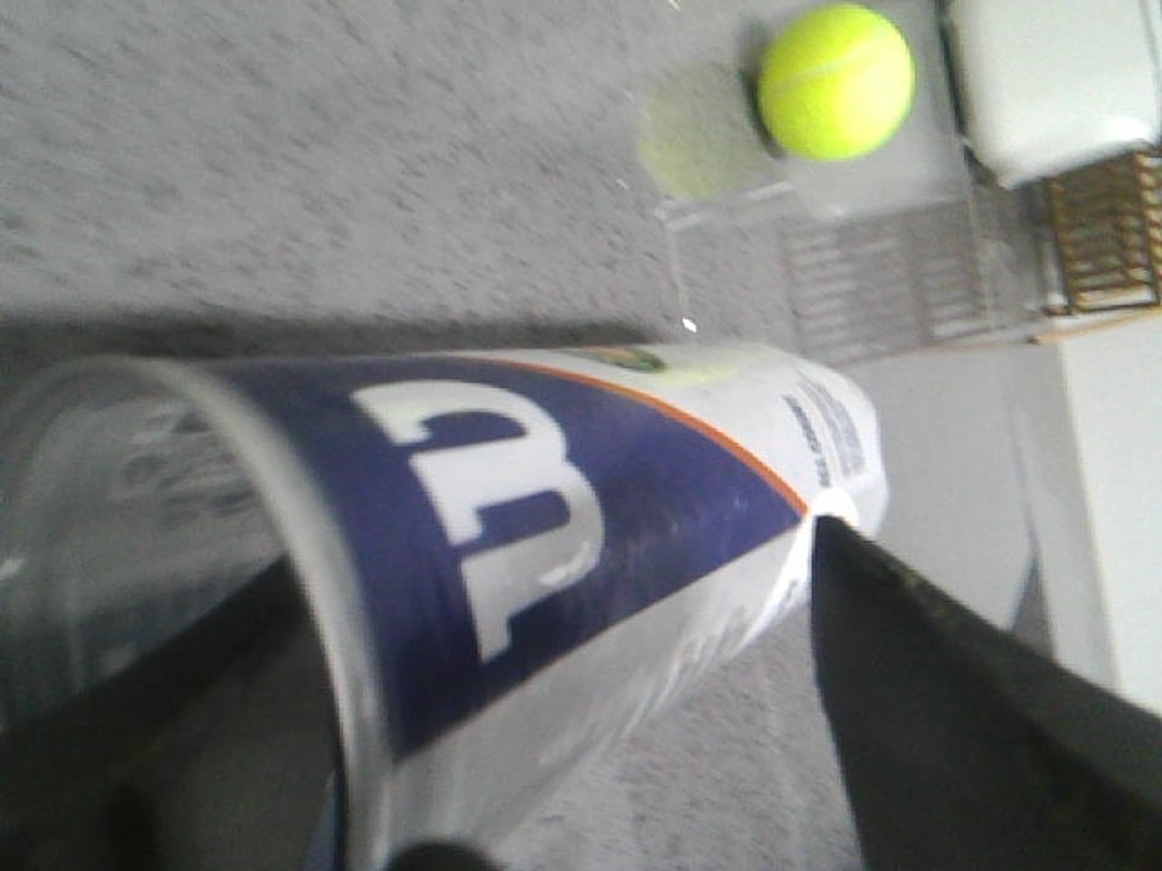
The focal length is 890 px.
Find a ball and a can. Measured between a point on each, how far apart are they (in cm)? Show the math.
Ball: at (837, 82), depth ≈ 36.6 cm
Can: at (531, 539), depth ≈ 10.2 cm
Difference in the image plane ≈ 18.2 cm
Depth difference = 36.6 - 10.2 = 26.4 cm
Total distance = √(difference in the image plane² + depth difference²) = √(18.2² + 26.4²) = 32.1 cm
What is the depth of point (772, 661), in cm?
32.8
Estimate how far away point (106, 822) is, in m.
0.061
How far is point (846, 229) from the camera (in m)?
0.470
